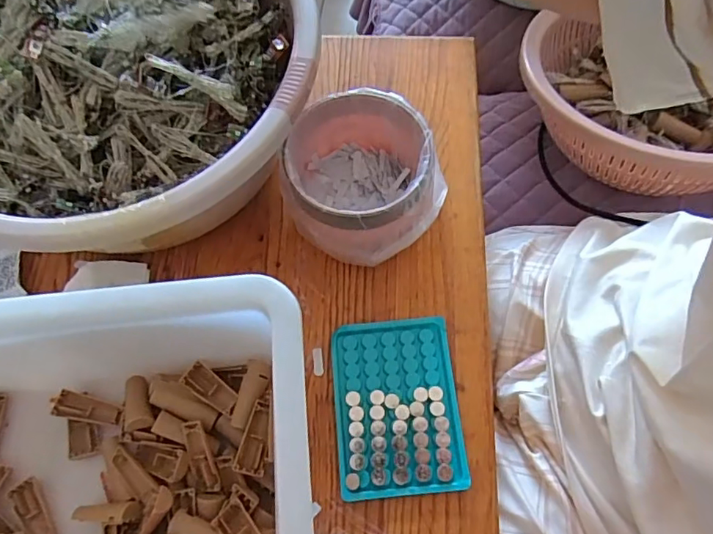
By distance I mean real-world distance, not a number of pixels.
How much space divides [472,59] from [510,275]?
238mm

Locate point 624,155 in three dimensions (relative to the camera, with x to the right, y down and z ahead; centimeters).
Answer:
(23.7, -9.9, 46.5)

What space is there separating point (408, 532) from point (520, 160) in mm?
418

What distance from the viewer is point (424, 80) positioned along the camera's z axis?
54.5 centimetres

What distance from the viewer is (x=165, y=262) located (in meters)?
0.470

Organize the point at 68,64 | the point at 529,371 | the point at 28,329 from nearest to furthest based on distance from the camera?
the point at 28,329 < the point at 68,64 < the point at 529,371

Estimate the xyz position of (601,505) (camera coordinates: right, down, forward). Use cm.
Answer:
(17.7, 17.3, 38.1)

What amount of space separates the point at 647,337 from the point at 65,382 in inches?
16.99

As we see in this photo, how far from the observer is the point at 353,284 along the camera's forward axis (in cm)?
45.7

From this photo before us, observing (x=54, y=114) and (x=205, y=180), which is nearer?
(x=205, y=180)

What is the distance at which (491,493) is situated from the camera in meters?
0.393

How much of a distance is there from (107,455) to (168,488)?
0.228ft

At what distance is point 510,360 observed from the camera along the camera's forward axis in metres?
0.459

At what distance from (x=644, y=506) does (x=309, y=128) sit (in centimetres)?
36.9

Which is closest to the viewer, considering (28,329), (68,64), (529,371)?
(28,329)

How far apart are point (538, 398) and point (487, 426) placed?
49 millimetres

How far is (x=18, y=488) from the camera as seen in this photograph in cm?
39.3

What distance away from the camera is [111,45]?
39.1cm

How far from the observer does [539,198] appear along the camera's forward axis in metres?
0.590

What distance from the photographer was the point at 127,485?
0.382m

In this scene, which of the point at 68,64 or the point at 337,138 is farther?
the point at 337,138

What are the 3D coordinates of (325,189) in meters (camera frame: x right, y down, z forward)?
(-0.029, -0.071, 0.486)

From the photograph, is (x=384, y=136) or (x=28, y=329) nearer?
(x=28, y=329)
